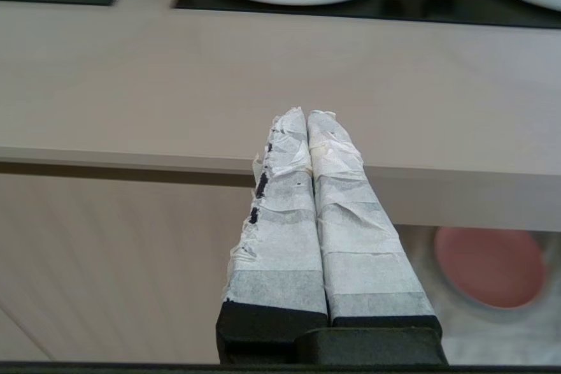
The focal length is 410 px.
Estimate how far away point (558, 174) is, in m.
0.371
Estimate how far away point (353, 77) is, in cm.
45.9
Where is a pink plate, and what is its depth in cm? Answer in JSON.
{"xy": [489, 258], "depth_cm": 77.2}
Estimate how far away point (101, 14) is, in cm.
52.7
